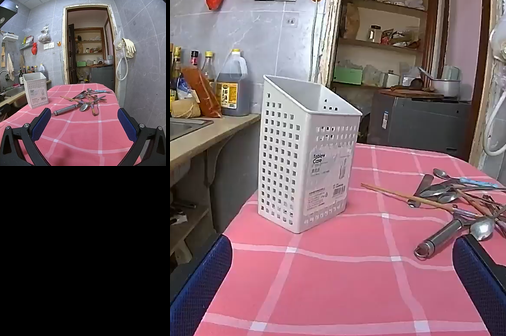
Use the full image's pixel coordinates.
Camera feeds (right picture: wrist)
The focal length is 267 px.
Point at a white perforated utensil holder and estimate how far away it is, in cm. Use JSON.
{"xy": [305, 158], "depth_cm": 26.8}
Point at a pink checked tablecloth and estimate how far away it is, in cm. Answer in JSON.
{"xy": [347, 290], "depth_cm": 19.5}
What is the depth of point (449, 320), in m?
0.143
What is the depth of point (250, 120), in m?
0.897
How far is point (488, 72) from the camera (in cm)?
99.5
